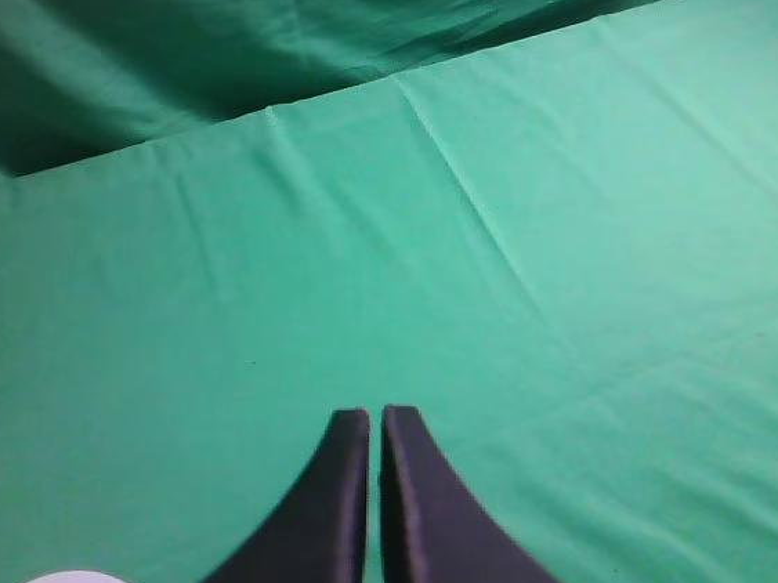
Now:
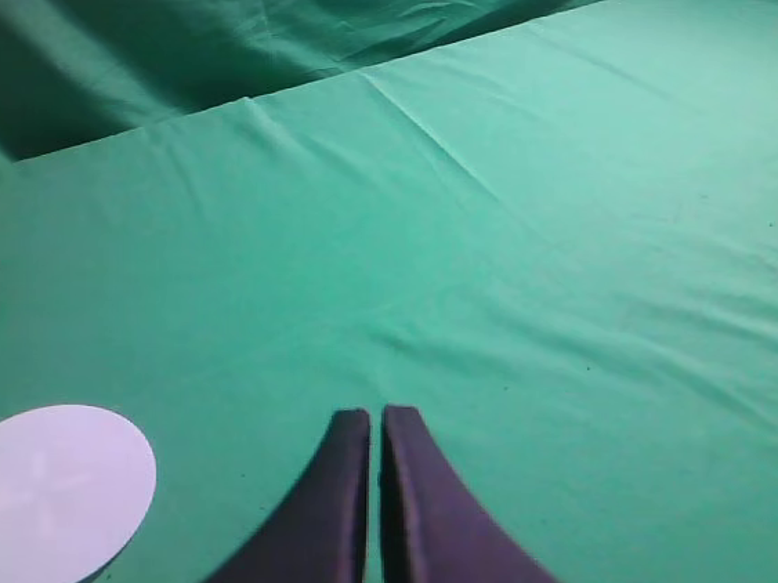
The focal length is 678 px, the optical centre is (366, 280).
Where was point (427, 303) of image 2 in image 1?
[457, 461]
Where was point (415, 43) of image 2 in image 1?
[465, 35]
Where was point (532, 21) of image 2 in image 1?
[599, 18]
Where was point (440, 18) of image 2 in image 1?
[496, 8]
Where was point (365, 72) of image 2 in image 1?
[404, 81]
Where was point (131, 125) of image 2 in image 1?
[140, 136]
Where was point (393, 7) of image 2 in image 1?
out of view
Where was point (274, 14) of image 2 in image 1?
[306, 10]
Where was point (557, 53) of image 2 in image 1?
[626, 79]
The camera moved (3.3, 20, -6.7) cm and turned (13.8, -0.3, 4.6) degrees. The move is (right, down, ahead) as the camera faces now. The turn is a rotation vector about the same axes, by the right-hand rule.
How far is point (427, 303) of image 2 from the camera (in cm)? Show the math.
Same point in image 1: (457, 461)
Lens distortion: small
With the camera's turn undone = (457, 461) rotated by (-13.8, 0.3, -4.6) degrees = (493, 643)
Parallax in y = 643 - 303 = 340 px
Pixels from centre = 643 - 280 = 363 px
Depth = (focal length * move down - pixels from centre * move ahead) / parallax = (678 * 20 - 363 * (-6.7)) / 340 = (13560 - (-2432.1)) / 340 = 15992.1 / 340 = 47.0 cm
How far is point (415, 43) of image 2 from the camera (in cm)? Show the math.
Same point in image 1: (465, 35)
Lens distortion: small
With the camera's turn undone = (465, 35) rotated by (-13.8, 0.3, -4.6) degrees = (451, 201)
Parallax in y = 201 - 43 = 158 px
Pixels from centre = 201 - 280 = -79 px
Depth = (focal length * move down - pixels from centre * move ahead) / parallax = (678 * 20 - (-79) * (-6.7)) / 158 = (13560 - 529.3) / 158 = 13030.7 / 158 = 82.5 cm
